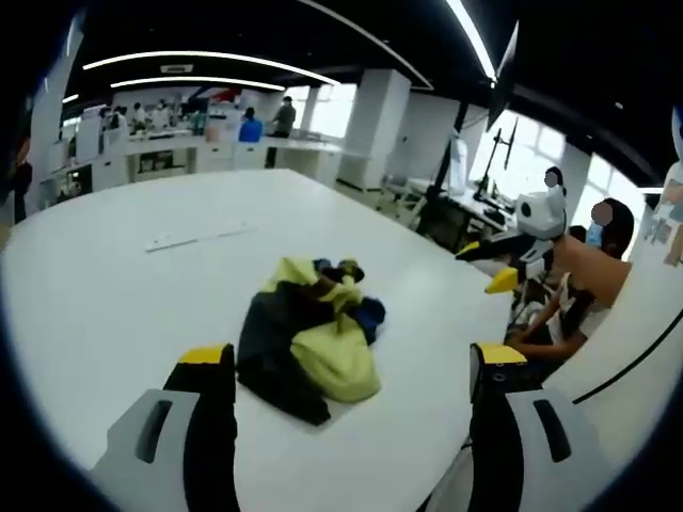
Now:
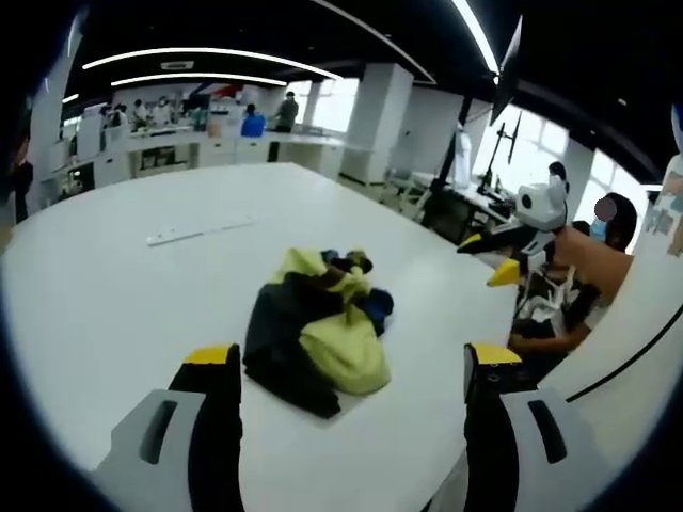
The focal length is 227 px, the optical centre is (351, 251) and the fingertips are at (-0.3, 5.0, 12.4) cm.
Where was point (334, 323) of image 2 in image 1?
[325, 332]
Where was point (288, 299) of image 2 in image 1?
[280, 307]
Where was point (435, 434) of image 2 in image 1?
[428, 442]
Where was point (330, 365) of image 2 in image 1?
[320, 373]
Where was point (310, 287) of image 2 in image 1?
[302, 296]
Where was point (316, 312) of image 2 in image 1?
[307, 320]
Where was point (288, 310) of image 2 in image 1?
[280, 320]
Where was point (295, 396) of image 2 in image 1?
[286, 403]
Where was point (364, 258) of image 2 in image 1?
[356, 267]
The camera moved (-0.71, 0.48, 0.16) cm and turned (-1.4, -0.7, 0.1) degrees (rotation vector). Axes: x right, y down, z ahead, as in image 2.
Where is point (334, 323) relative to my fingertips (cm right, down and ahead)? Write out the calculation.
Same point in image 1: (325, 332)
Lens distortion: small
With the camera's turn undone = (325, 332) rotated by (1.4, 0.7, -0.1) degrees = (328, 326)
Shift in x = 328 - 334 = -6 px, too small to triangulate
Depth: about 25.3 cm
Right of the camera: about -1.9 cm
Down from the camera: about 8.4 cm
From the fingertips = (right, down, depth) - fingertips = (-1.9, 8.4, 25.3) - (-0.3, 5.0, 12.4) = (-1.6, 3.4, 12.9) cm
Between the fingers? no
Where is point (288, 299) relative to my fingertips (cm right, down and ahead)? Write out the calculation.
Same point in image 1: (280, 307)
Lens distortion: small
With the camera's turn undone = (280, 307) rotated by (1.4, 0.7, -0.1) degrees = (284, 301)
Shift in x = 284 - 288 = -4 px, too small to triangulate
Depth: about 27.1 cm
Right of the camera: about -7.8 cm
Down from the camera: about 6.0 cm
From the fingertips = (right, down, depth) - fingertips = (-7.8, 6.0, 27.1) - (-0.3, 5.0, 12.4) = (-7.5, 1.0, 14.7) cm
Between the fingers? no
